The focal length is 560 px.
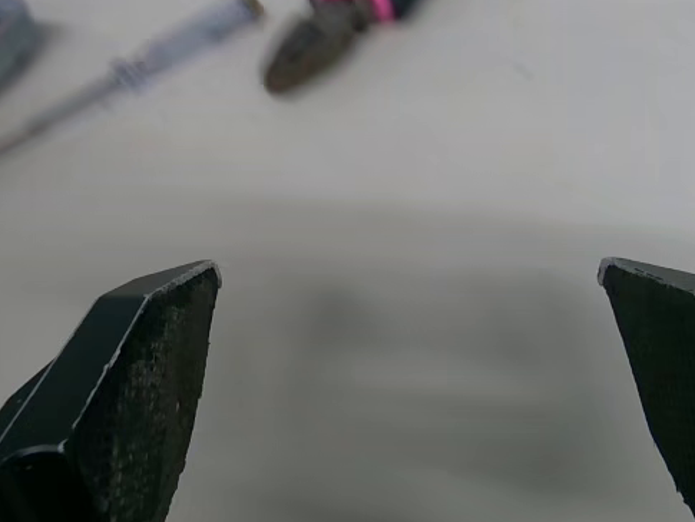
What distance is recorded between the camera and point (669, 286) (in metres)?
0.079

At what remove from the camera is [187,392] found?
8.4 cm

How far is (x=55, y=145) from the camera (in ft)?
0.741

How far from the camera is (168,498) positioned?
0.250 ft

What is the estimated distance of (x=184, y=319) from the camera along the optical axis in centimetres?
8.4

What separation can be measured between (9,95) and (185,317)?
22.5cm

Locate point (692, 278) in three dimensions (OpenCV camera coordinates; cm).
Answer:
(5.1, 0.3, 8.1)

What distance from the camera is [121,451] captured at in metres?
0.063

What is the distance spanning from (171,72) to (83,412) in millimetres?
214

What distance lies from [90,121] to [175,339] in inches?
7.28

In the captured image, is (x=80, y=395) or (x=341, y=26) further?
(x=341, y=26)

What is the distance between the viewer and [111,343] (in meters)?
0.065

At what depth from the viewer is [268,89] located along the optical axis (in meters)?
0.211

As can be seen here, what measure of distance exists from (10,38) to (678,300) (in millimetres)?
274

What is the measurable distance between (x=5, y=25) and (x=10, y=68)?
18 mm

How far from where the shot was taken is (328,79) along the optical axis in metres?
0.225

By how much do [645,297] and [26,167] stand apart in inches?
8.74

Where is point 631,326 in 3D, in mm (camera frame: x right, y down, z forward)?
(46, 11, 91)

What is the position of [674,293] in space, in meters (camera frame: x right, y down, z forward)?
(0.046, 0.004, 0.078)

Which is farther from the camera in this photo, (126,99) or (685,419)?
(126,99)

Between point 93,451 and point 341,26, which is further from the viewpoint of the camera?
point 341,26
